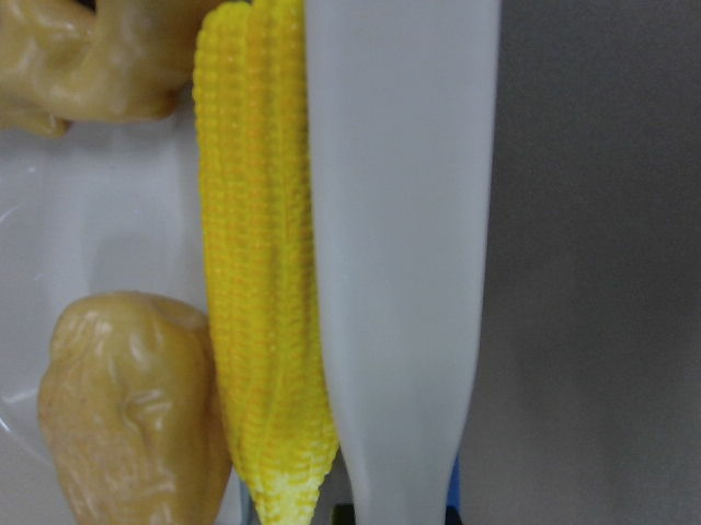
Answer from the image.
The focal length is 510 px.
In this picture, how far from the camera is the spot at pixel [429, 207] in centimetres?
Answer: Maybe 9.5cm.
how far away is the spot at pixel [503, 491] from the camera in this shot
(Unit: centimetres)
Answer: Estimated at 18.6cm.
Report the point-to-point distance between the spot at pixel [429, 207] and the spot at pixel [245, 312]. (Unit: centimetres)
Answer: I'd say 5.5cm.
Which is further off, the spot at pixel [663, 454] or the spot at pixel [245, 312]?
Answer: The spot at pixel [663, 454] is the more distant one.
